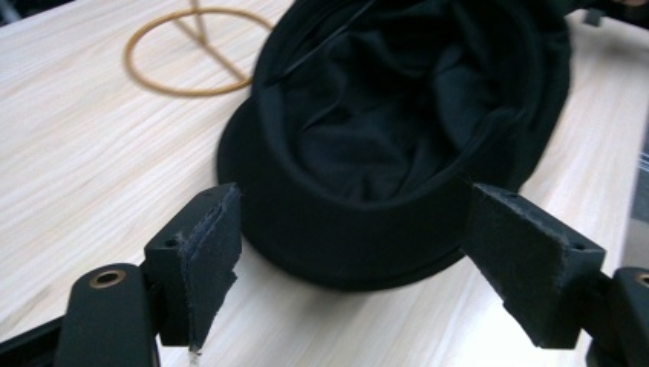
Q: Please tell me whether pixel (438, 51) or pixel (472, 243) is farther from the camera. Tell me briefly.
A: pixel (438, 51)
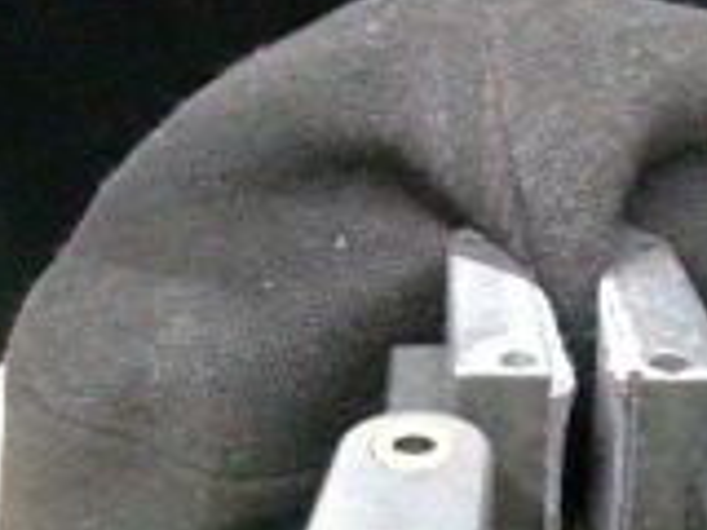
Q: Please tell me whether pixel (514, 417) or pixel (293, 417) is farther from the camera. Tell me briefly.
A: pixel (293, 417)
